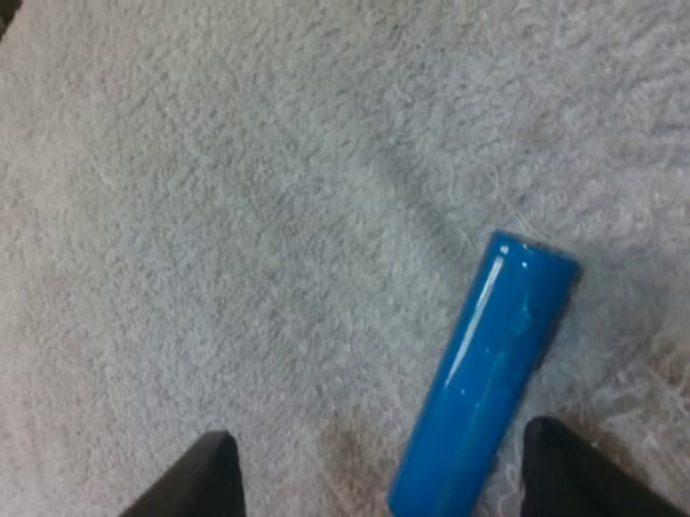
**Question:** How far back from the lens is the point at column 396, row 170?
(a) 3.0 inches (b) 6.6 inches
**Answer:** (b)

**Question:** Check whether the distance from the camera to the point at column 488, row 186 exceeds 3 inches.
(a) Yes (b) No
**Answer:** (a)

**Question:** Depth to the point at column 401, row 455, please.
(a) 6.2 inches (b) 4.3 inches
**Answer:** (a)

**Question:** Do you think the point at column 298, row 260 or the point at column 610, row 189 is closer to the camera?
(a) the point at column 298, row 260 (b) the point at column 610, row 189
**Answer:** (b)

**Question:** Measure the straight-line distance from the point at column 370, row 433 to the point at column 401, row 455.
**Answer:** 0.4 inches

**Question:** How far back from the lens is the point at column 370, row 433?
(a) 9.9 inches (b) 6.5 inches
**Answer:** (b)

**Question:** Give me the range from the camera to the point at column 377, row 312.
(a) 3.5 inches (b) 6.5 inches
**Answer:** (b)

